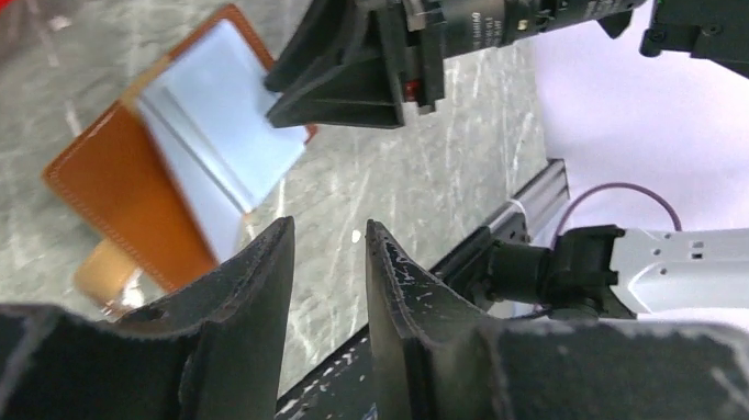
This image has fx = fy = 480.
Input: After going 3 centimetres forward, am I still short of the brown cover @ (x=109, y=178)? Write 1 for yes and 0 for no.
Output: 1
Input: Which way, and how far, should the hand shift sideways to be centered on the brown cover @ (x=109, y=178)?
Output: 0.107 metres left
